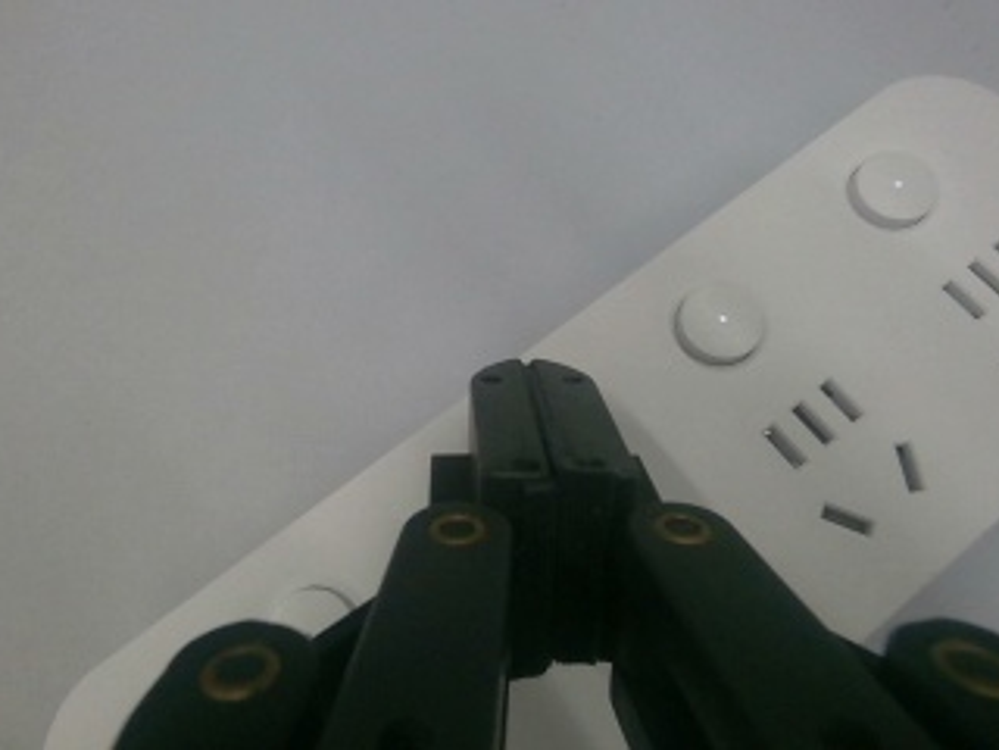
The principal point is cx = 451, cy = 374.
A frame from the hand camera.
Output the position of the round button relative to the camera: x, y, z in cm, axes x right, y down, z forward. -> (4.6, -0.9, 11.5)
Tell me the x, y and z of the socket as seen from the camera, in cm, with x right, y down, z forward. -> (6.3, 1.3, 10.8)
